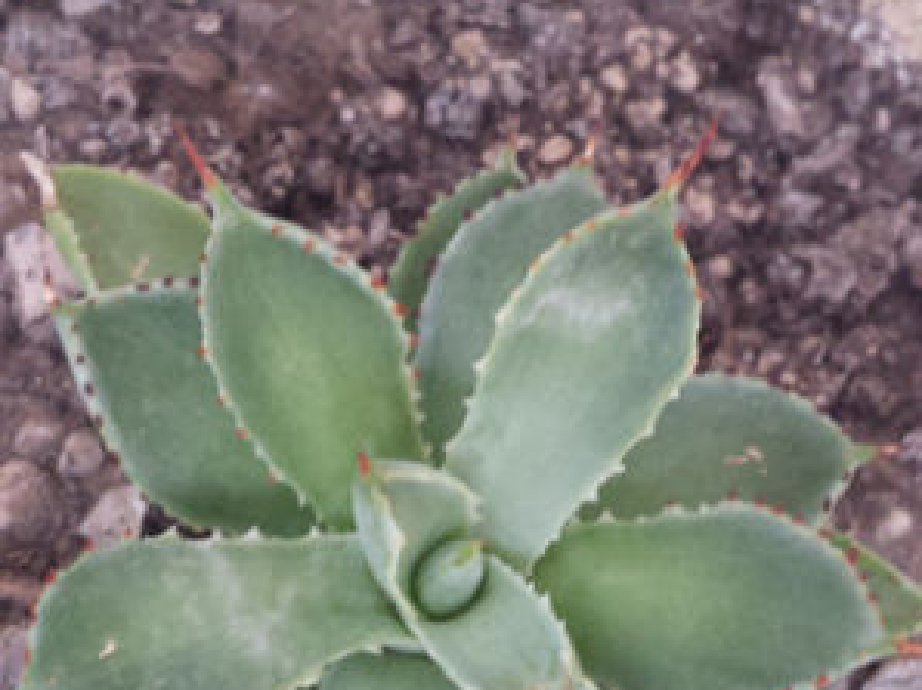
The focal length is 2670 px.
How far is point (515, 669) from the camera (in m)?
0.349
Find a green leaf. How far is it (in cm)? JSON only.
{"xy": [199, 629], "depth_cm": 35.9}
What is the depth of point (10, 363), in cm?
44.3
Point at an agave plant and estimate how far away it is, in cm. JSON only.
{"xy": [437, 604], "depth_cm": 36.4}
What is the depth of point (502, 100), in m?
0.474
